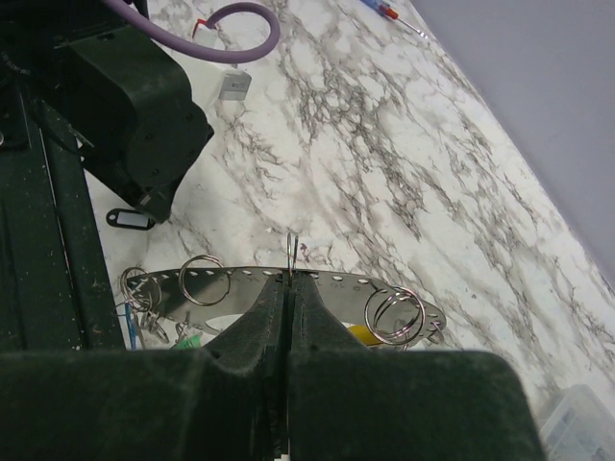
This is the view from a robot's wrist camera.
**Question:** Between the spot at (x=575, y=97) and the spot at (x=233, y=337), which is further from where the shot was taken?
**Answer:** The spot at (x=575, y=97)

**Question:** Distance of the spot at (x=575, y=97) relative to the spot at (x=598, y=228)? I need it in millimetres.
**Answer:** 222 mm

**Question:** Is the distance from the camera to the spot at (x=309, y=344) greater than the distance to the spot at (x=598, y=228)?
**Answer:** No

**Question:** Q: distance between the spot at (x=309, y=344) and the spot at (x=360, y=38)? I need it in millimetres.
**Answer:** 741 mm

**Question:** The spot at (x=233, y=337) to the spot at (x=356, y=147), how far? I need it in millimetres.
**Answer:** 510 mm

